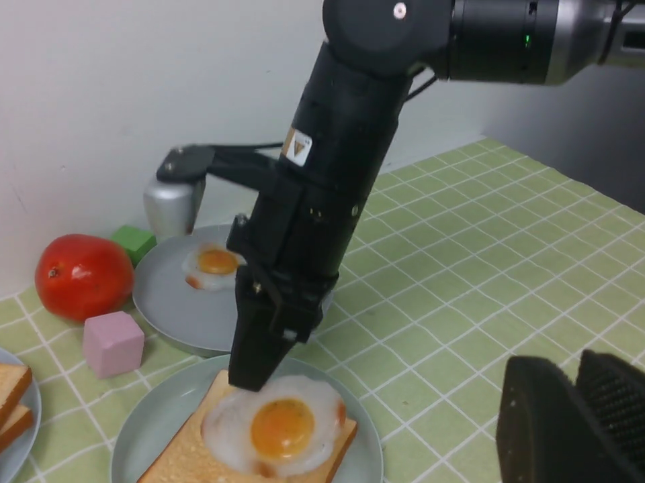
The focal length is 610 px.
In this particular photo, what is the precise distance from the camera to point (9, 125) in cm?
51.5

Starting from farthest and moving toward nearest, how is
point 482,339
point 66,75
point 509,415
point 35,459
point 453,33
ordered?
point 482,339, point 66,75, point 35,459, point 453,33, point 509,415

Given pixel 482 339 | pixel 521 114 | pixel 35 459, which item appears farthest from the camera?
pixel 521 114

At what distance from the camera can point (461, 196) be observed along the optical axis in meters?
0.890

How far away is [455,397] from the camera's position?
1.795ft

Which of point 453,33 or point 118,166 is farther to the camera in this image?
point 118,166

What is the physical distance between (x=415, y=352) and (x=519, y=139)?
0.642 metres

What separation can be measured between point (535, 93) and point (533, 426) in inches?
41.76

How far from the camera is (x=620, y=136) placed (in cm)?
137.9

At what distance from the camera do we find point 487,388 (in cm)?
56.2

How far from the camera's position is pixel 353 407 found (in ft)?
1.672

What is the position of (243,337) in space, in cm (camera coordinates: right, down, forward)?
(-4.8, 5.9, 37.0)

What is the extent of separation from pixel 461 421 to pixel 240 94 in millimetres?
396

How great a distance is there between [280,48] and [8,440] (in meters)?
0.449

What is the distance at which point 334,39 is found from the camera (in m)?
0.314

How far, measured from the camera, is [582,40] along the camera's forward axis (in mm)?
294

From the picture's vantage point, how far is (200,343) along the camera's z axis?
0.554 meters

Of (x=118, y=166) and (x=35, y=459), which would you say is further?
(x=118, y=166)

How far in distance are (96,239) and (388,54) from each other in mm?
350

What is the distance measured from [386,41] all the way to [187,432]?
0.298 m

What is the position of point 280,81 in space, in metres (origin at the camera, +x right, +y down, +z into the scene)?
(-0.046, -0.178, 0.676)

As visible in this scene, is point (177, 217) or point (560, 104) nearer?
point (177, 217)

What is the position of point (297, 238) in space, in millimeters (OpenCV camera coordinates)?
(-14, -2, 346)
